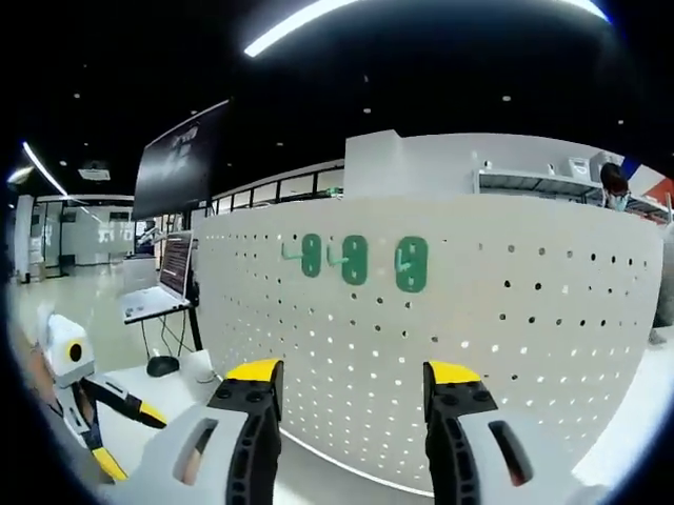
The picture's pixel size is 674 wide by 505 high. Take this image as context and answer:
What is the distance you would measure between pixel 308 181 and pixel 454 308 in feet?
13.85

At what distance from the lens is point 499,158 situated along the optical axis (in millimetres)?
1996

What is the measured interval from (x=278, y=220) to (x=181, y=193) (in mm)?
543

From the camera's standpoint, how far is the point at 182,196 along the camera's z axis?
525 millimetres

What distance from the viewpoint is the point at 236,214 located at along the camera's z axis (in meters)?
0.31

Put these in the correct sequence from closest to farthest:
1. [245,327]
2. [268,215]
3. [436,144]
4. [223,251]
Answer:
[268,215] < [245,327] < [223,251] < [436,144]

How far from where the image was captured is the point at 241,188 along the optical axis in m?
4.88

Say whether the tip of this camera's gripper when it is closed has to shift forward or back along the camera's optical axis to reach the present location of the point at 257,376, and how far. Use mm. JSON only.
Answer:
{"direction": "back", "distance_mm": 51}

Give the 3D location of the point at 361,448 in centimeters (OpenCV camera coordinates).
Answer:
(1.5, 24.3, 20.8)

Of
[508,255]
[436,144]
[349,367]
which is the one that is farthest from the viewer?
[436,144]

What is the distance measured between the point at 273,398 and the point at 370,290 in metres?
0.14

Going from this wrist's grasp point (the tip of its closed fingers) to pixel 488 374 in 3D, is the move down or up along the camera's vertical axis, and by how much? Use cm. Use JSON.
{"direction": "down", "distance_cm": 3.9}

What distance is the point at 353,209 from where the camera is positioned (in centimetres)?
19.8

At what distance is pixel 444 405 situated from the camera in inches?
2.56

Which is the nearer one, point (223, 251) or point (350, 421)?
point (350, 421)

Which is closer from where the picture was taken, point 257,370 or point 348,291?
point 257,370

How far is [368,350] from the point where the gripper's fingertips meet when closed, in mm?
77

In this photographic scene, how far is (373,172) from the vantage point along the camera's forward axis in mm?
2709

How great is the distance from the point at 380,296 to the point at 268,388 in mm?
134

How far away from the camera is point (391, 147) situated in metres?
2.60

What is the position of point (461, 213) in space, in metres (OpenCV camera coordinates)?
(0.083, -0.034, 0.150)

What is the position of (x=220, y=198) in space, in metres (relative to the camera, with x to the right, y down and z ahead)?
(-3.676, -1.725, 5.395)

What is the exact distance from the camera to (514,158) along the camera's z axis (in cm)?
189.4

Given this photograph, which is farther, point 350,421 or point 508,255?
point 350,421

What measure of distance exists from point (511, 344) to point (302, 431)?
312 millimetres

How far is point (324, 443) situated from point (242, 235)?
1.085 ft

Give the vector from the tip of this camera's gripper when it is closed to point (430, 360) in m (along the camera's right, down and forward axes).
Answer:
(0.056, 0.030, 0.039)
